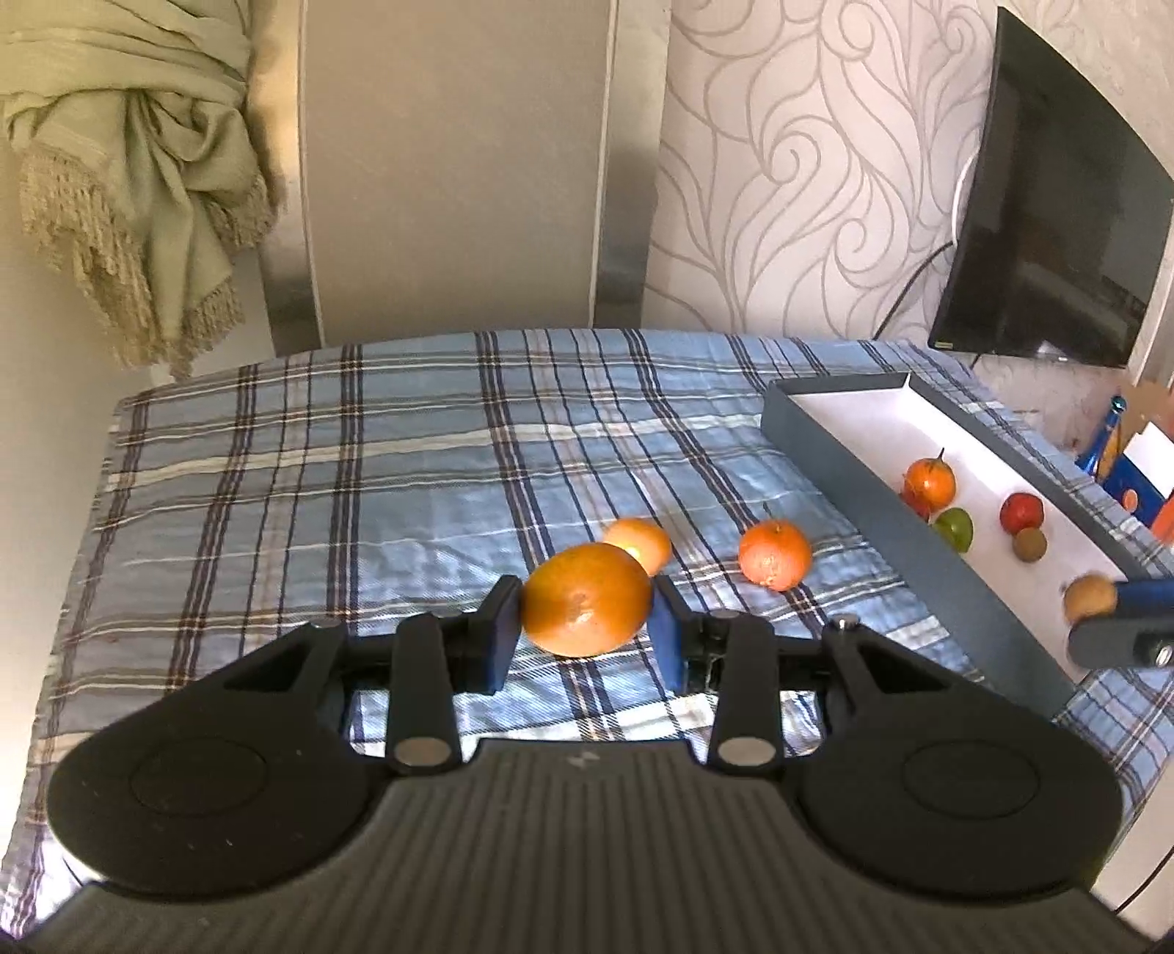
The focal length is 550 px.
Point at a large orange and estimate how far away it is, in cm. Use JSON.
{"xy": [588, 599], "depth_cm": 13.3}
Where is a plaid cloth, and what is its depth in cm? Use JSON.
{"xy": [294, 514], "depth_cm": 29.2}
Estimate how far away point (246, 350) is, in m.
0.470
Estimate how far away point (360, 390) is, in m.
0.377
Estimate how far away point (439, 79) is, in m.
0.391
